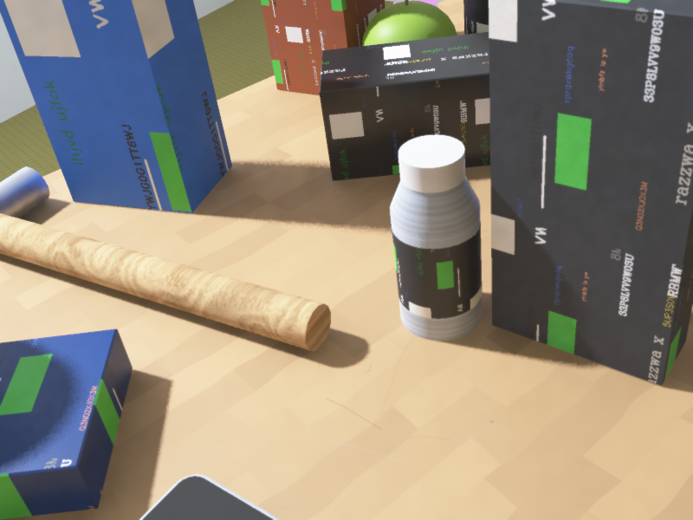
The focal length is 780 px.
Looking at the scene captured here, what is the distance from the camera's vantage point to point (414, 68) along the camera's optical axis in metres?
0.51

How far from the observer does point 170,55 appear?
18.84 inches

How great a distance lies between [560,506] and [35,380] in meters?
0.24

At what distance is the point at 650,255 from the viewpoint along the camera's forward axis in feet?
1.05

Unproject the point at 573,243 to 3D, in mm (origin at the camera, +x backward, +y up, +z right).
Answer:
(-341, 7, 99)

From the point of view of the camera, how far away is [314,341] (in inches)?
15.57

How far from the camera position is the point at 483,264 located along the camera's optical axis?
443mm

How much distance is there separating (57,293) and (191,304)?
10.2 cm

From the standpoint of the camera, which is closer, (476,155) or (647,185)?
(647,185)

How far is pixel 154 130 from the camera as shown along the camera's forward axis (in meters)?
0.49

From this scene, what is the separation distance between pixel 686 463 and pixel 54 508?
0.27 meters

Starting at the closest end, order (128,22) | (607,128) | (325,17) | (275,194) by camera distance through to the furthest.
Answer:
(607,128), (128,22), (275,194), (325,17)

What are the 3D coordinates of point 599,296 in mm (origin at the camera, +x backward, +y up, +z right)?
(-349, -16, 113)

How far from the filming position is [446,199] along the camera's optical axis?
1.161 ft

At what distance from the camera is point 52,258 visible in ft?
1.53

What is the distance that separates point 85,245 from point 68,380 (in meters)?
0.12

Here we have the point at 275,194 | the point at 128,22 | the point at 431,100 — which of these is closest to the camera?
the point at 128,22

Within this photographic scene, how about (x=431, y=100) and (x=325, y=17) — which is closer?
(x=431, y=100)

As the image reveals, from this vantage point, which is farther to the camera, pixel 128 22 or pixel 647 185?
pixel 128 22

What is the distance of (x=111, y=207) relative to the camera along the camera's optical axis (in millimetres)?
542

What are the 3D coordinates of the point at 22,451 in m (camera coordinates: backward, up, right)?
(-0.332, -0.081, -0.137)

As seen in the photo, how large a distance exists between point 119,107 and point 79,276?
0.11m

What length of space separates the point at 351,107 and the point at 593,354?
22.5cm
